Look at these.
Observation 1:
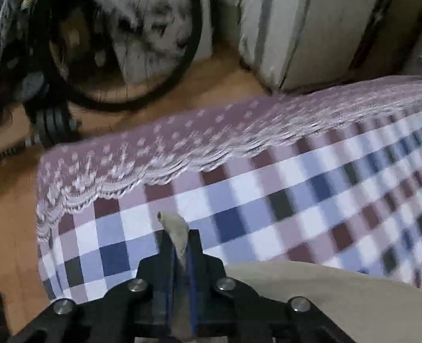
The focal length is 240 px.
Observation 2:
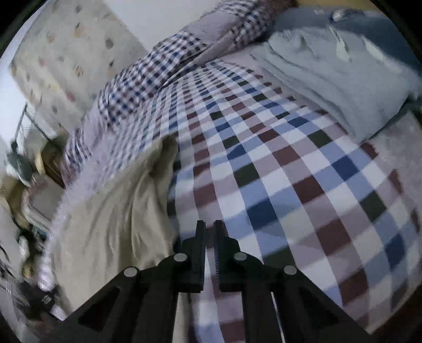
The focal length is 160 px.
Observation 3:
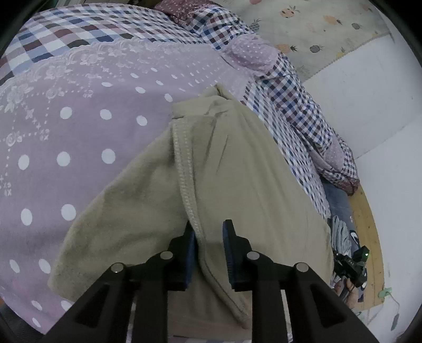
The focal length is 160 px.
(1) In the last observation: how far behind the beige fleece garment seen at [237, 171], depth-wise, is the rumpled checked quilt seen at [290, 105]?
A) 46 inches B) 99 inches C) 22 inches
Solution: C
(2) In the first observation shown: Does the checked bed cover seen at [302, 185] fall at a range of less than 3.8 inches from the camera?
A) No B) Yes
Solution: A
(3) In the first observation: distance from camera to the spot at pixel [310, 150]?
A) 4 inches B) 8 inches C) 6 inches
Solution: B
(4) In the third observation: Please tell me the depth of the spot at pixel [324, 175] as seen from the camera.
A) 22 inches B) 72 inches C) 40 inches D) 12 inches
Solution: C
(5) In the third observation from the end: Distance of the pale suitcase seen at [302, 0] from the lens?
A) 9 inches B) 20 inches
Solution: B
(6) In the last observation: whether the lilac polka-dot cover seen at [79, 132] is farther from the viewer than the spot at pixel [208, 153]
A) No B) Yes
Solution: A
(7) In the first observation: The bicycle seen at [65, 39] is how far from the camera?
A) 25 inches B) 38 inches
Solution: A
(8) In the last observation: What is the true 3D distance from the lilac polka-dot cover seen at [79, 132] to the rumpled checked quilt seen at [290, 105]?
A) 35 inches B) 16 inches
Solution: A
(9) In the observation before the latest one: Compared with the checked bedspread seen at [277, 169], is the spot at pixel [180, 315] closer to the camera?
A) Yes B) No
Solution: A
